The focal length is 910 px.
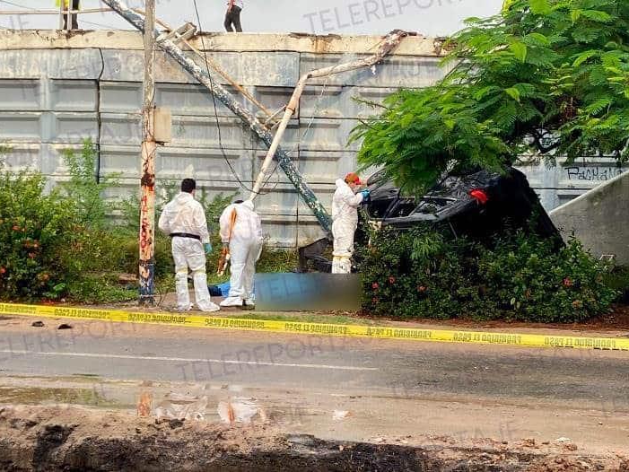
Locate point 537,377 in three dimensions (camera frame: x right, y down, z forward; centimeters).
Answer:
(194, 123, 792)

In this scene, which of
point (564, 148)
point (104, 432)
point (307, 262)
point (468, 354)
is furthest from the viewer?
point (307, 262)

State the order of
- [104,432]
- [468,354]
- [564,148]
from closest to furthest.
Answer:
[104,432]
[468,354]
[564,148]

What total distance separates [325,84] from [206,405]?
11.3m

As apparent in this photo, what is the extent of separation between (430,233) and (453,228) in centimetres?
42

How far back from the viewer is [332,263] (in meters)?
13.9

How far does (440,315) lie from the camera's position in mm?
11749

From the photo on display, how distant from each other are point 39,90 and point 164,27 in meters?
2.64

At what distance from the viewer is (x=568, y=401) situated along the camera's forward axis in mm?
6925

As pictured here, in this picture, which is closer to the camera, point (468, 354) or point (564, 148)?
point (468, 354)

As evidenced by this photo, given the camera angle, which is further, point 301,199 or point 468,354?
point 301,199

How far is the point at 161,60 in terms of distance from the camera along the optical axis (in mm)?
16923

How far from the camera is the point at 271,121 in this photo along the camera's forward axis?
54.7 ft

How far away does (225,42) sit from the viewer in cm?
1688

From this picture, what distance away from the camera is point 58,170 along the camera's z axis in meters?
17.1

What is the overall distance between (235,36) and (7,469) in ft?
41.0

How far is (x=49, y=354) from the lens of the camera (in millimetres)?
8837

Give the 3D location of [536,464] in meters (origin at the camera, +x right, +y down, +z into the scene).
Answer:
(1.22, 1.26, 5.01)

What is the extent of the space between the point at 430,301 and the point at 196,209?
10.8 ft

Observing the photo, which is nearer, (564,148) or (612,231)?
(564,148)

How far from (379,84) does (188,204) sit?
5986mm

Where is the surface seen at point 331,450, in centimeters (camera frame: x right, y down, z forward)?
(10, 123, 522)

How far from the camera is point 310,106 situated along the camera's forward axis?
1684 centimetres
